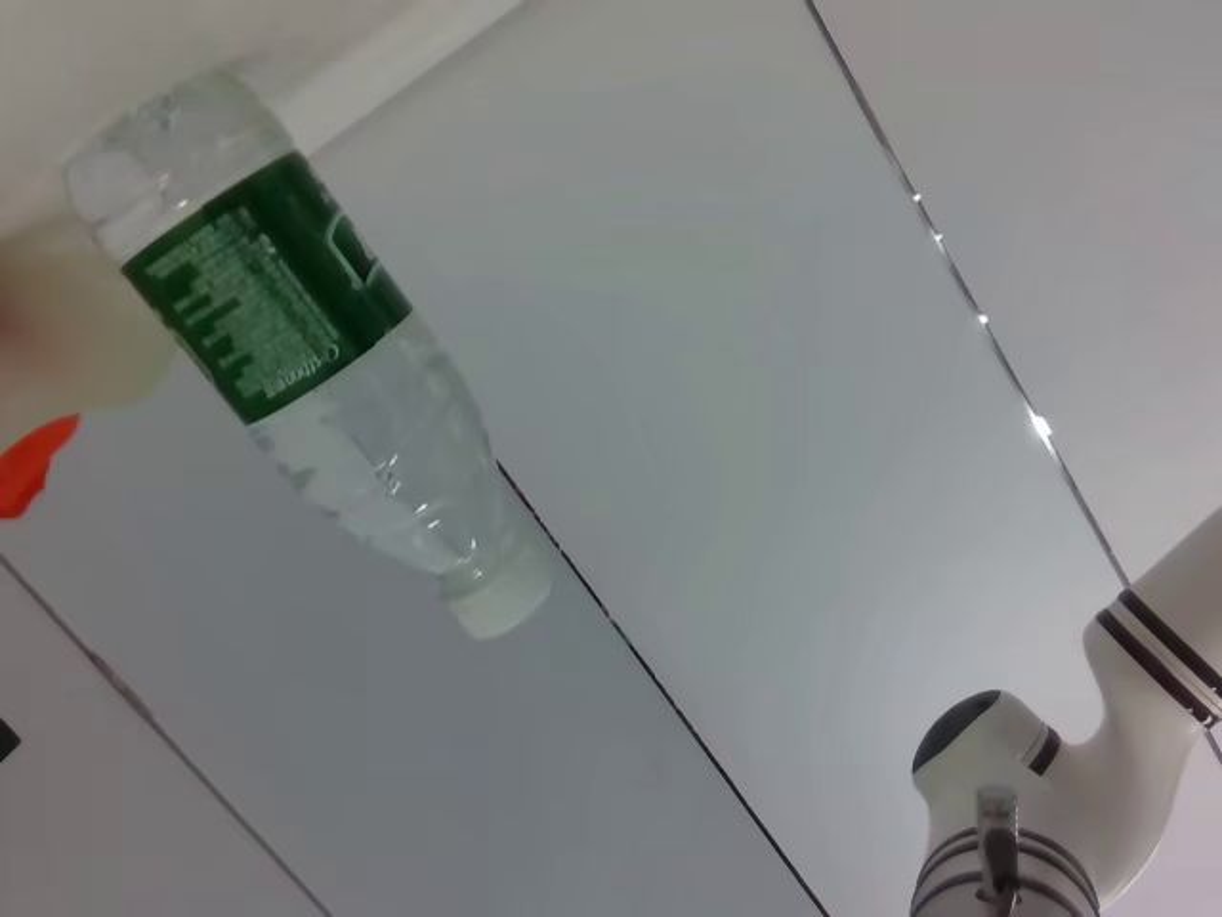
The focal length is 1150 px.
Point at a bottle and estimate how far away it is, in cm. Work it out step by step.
Pixel: (218, 220)
Edges: (133, 111), (523, 618)
Size in pixels = sqrt((523 - 133)^2 + (618 - 111)^2) = 640 px
Physical size ≈ 17.5 cm
Distance = focal length * physical size / size in pixels = 1150 * 17.5 / 640 = 31.4 cm
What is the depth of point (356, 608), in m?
0.78
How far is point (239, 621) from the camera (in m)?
0.70
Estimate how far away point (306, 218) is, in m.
0.31
